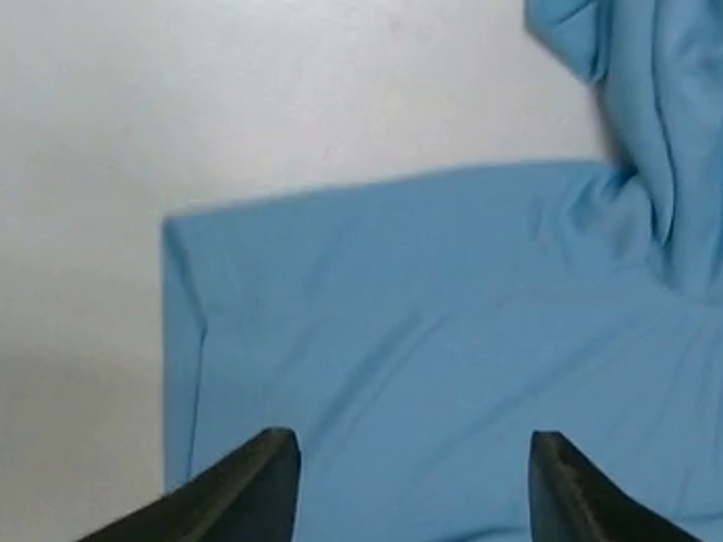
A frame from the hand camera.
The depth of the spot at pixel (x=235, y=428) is 36.8 cm.
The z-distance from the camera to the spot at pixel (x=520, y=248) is 39.0 cm.
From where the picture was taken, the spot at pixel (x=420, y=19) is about 35.3 cm away.
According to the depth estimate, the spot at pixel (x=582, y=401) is 42.1 cm from the camera.
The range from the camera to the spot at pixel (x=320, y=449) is 38.3 cm.
